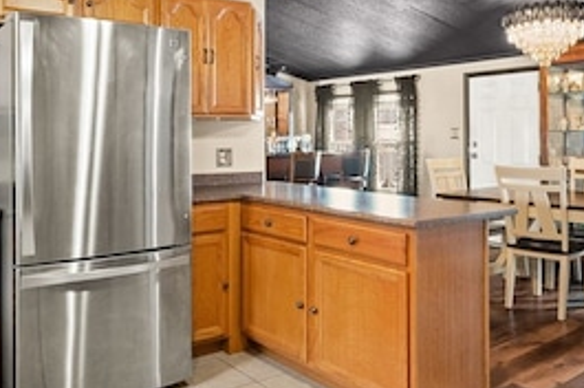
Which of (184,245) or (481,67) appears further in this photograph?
(481,67)

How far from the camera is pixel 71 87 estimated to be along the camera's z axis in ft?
7.86

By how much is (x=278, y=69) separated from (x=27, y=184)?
21.9 ft

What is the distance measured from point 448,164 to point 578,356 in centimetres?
192

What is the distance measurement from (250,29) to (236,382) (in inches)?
80.7

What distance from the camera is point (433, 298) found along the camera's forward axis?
7.96 ft

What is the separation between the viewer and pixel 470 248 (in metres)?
2.57

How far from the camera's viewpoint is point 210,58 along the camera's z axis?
339 cm

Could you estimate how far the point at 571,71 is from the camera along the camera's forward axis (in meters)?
5.55

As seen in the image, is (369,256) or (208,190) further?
(208,190)

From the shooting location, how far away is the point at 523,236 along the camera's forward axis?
4450mm

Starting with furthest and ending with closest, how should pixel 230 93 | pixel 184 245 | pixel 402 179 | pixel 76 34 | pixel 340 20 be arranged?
1. pixel 402 179
2. pixel 340 20
3. pixel 230 93
4. pixel 184 245
5. pixel 76 34

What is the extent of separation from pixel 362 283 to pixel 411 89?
5.41 m

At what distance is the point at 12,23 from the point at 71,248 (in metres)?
1.00

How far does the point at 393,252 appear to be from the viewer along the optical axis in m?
2.41

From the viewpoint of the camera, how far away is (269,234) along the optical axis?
121 inches

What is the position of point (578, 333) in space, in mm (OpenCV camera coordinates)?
(1723, 825, 3802)

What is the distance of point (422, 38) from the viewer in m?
6.41

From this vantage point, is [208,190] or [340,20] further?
[340,20]

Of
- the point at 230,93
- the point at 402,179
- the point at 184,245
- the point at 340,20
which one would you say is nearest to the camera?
the point at 184,245

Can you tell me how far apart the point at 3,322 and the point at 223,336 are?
119 centimetres

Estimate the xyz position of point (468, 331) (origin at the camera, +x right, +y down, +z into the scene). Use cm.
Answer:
(73, 57, 261)

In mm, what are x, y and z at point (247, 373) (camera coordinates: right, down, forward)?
(-242, 901, 3080)
